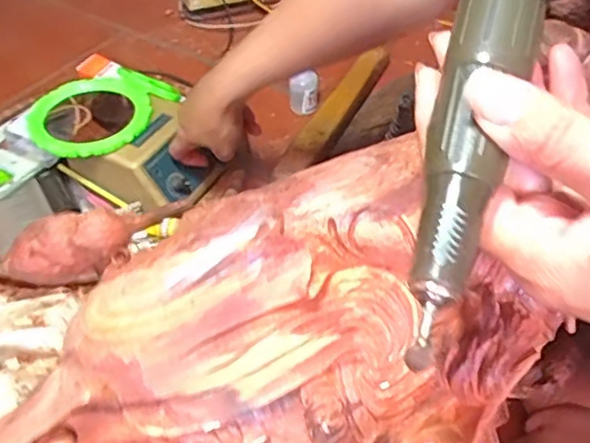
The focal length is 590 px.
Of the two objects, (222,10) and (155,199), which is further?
(222,10)

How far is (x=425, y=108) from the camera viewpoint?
0.198m

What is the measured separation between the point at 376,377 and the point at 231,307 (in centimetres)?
6.6

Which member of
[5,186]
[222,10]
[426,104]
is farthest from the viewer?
[222,10]

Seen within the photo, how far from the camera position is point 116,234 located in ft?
0.803

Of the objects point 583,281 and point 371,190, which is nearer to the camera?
point 583,281

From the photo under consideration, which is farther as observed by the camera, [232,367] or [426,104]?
[232,367]

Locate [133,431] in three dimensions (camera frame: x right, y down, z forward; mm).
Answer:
(-58, 76, 215)

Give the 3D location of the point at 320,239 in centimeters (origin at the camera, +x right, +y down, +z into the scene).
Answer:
(1.0, 0.7, 23.0)

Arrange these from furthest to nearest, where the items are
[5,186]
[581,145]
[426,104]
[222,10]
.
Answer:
[222,10] → [5,186] → [426,104] → [581,145]

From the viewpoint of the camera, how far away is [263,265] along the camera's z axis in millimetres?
221

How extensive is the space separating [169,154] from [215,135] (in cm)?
10.0

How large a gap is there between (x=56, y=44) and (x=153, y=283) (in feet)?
2.920

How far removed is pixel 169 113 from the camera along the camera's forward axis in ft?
2.149

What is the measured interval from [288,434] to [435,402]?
6.9 cm

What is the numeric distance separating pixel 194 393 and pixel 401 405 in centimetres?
8.7

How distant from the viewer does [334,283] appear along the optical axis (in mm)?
238

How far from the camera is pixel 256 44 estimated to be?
0.465m

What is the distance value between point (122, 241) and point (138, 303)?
0.043 meters

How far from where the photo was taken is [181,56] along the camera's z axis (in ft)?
2.883

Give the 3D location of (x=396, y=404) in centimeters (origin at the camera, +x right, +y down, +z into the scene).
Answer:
(4.2, 7.5, 24.3)

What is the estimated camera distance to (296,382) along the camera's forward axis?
0.222 meters

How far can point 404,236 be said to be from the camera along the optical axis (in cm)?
23.5
